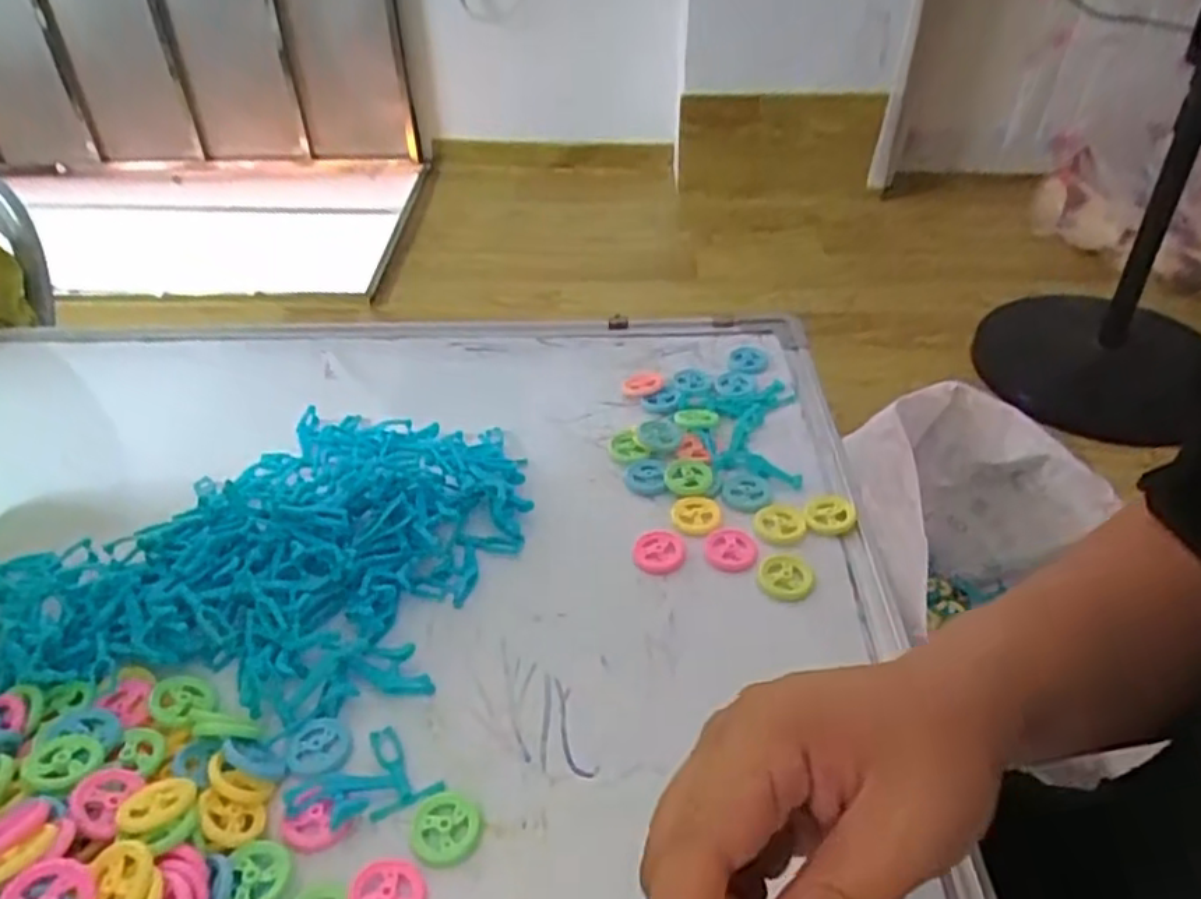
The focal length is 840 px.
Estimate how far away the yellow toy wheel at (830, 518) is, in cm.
49.6
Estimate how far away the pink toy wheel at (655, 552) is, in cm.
48.1
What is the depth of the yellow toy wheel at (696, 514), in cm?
50.2
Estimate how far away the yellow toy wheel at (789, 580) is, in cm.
46.2
